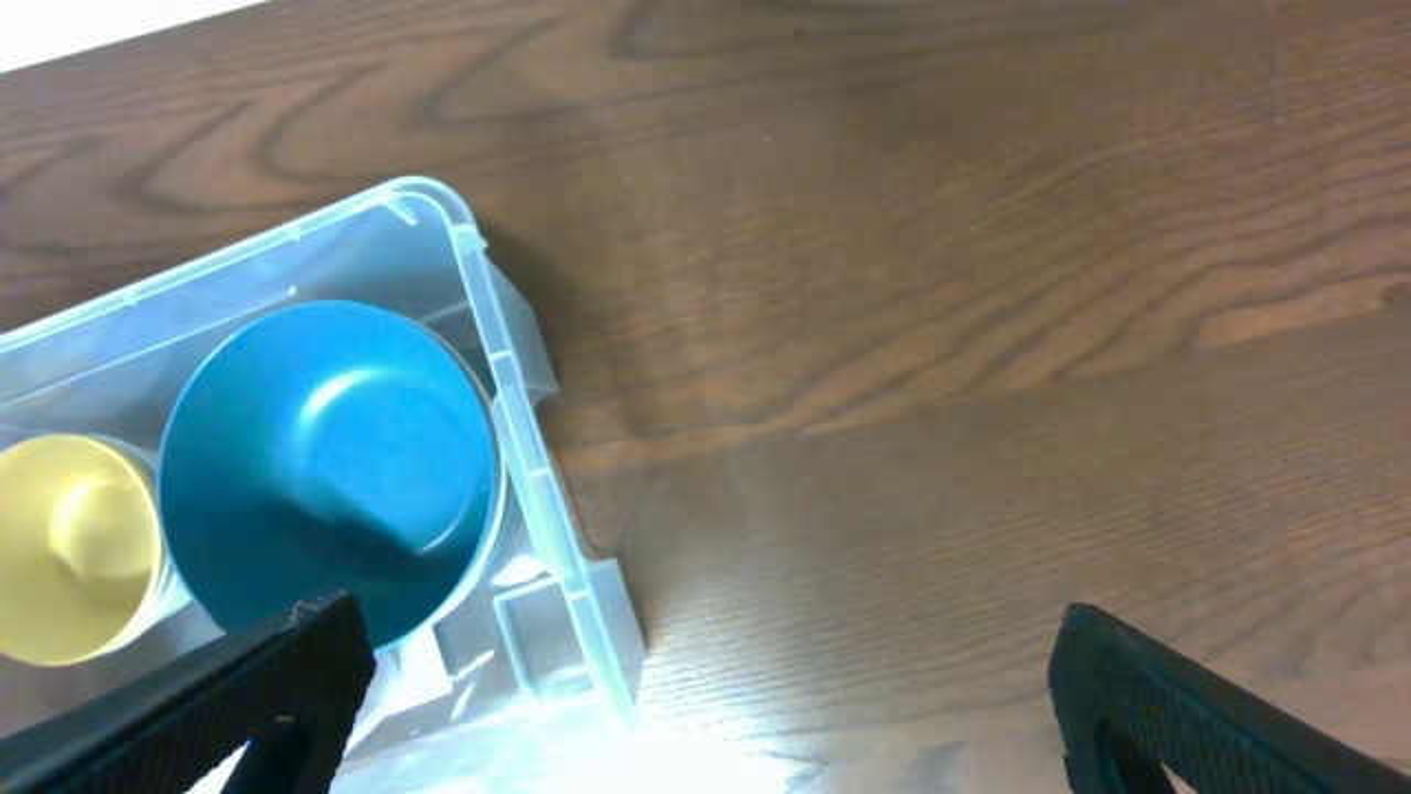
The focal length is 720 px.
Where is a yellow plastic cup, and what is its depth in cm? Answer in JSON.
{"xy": [84, 565], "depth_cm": 39.3}
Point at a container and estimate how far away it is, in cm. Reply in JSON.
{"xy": [516, 680], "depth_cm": 41.2}
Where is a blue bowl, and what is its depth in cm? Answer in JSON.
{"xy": [331, 470], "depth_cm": 39.5}
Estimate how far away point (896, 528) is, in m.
0.400
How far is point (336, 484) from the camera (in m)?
0.395
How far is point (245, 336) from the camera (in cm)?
34.4
